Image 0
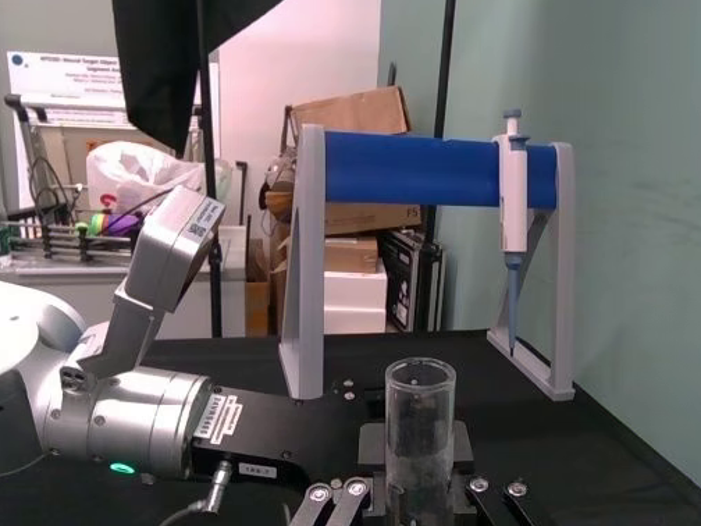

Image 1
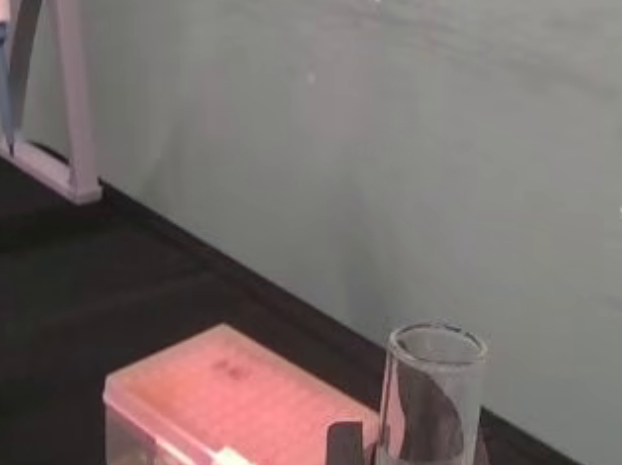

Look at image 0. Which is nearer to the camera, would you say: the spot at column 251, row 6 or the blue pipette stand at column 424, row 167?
the blue pipette stand at column 424, row 167
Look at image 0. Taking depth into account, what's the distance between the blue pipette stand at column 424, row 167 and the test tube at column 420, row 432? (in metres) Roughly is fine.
~0.43 m
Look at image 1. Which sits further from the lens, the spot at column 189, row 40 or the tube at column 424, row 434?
the spot at column 189, row 40
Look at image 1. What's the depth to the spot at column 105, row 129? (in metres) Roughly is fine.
~1.30 m
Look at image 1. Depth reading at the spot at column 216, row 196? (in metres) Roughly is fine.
~1.13 m
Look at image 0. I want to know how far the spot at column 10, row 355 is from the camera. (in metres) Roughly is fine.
~0.30 m
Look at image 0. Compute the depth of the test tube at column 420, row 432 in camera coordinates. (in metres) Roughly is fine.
~0.14 m
